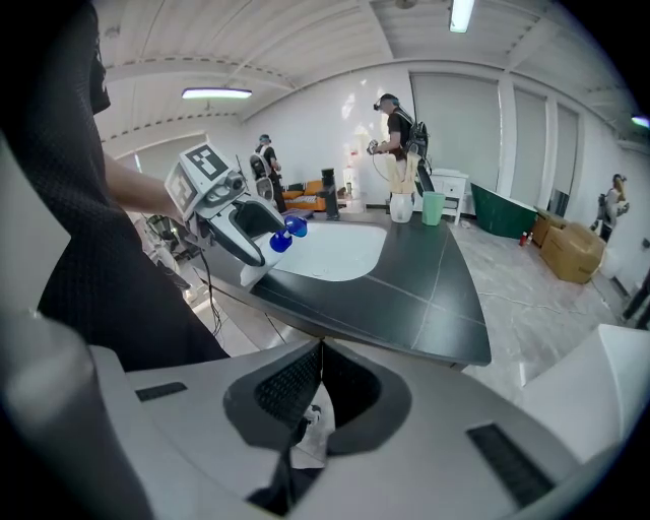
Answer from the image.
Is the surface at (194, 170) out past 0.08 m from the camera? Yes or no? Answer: Yes
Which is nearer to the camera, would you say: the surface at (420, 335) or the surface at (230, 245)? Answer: The surface at (420, 335)
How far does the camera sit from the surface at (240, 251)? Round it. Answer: 0.19 m
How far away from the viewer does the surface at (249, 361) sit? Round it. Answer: 0.06 m
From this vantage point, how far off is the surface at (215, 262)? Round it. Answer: 0.42 m
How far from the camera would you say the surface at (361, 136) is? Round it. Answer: 2.33 m
